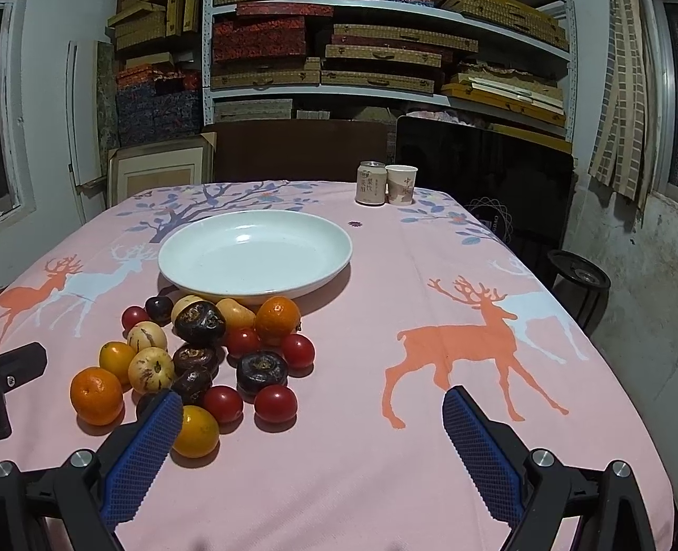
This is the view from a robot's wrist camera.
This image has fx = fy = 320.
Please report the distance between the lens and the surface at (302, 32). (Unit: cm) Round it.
114 cm
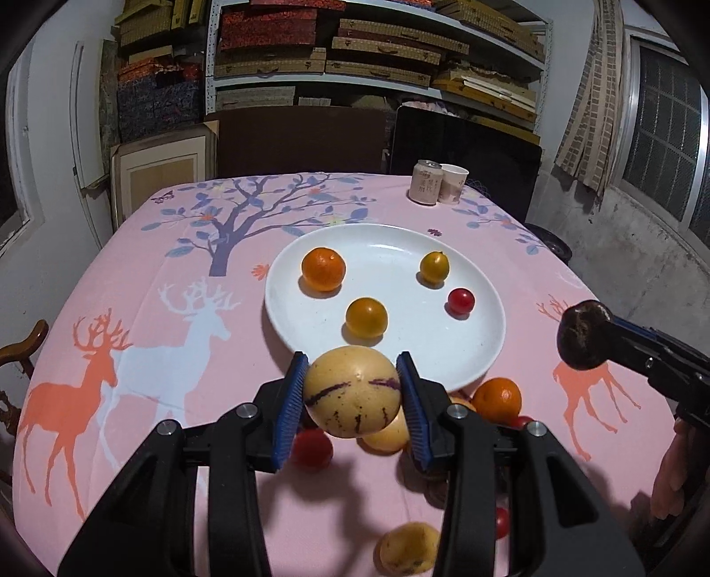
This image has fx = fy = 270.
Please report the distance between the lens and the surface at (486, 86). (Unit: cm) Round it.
104 cm
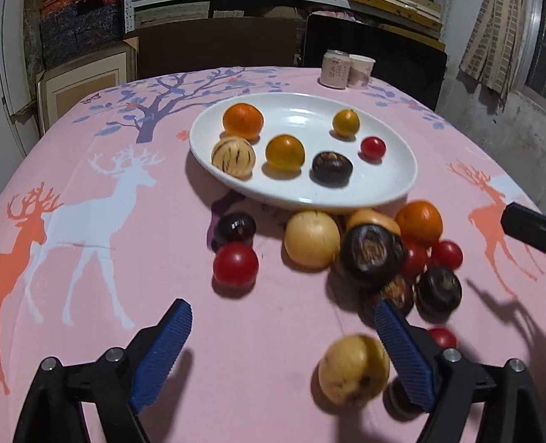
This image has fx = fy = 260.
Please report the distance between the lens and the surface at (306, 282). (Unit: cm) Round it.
18 cm
